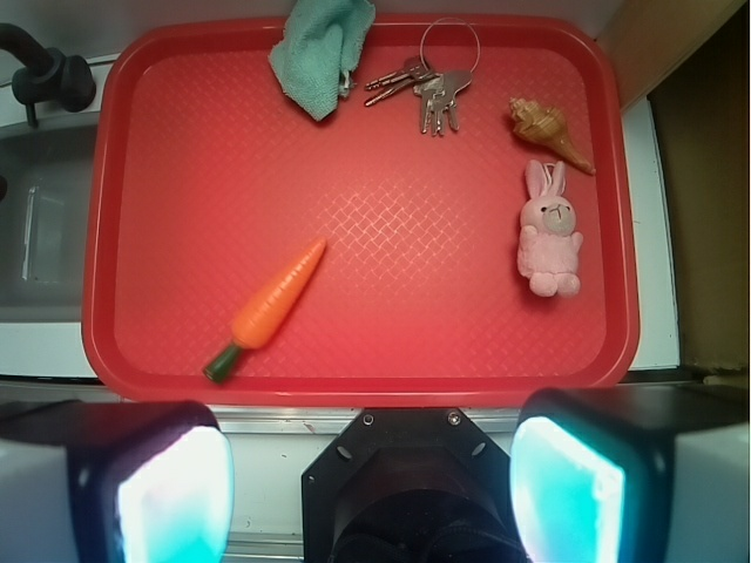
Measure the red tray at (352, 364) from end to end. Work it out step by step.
Real size ≈ 41.7 cm
Endpoints: (90, 211), (628, 211)
Size in the image = 628 - 90 = 538 px
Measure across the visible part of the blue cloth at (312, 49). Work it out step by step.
Real size ≈ 6.2 cm
Endpoints: (283, 39), (357, 65)
Size in the image = √((357 - 283)² + (65 - 39)²) = 78 px
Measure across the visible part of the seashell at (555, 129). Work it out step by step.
Real size ≈ 2.7 cm
Endpoints: (546, 148), (563, 115)
Size in the image = √((563 - 546)² + (148 - 115)²) = 37 px
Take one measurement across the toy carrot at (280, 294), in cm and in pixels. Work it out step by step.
Real size ≈ 13.3 cm
Endpoints: (209, 379), (325, 243)
Size in the image = √((325 - 209)² + (379 - 243)²) = 179 px
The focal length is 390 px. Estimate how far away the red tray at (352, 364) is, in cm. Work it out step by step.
Depth = focal length × real size / size in the image = 390 × 41.7 / 538 = 30.2 cm
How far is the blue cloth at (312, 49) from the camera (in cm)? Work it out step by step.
Depth = focal length × real size / size in the image = 390 × 6.2 / 78 = 31.0 cm
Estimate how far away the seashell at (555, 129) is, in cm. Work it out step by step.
Depth = focal length × real size / size in the image = 390 × 2.7 / 37 = 28.5 cm
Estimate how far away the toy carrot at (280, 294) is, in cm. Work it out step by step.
Depth = focal length × real size / size in the image = 390 × 13.3 / 179 = 29.0 cm
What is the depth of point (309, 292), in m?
0.30
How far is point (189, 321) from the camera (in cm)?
30.1
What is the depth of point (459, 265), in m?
0.30
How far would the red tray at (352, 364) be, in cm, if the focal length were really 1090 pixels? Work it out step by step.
Depth = focal length × real size / size in the image = 1090 × 41.7 / 538 = 84.5 cm
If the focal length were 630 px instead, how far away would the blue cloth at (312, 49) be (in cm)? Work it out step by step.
Depth = focal length × real size / size in the image = 630 × 6.2 / 78 = 50.1 cm
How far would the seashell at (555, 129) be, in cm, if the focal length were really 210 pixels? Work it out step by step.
Depth = focal length × real size / size in the image = 210 × 2.7 / 37 = 15.3 cm
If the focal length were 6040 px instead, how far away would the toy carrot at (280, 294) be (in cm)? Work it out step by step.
Depth = focal length × real size / size in the image = 6040 × 13.3 / 179 = 448.8 cm
